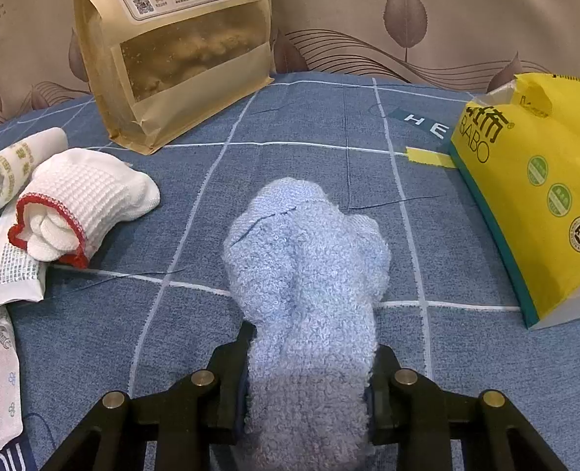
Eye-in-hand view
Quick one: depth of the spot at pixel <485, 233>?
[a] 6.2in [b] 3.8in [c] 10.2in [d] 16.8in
a
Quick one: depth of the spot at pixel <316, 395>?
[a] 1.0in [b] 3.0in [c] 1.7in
b
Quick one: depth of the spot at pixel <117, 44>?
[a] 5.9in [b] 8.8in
a
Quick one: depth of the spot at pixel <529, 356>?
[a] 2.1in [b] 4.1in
b
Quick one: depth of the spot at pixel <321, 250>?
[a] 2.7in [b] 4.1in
b
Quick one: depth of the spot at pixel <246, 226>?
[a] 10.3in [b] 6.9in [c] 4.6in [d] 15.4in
c
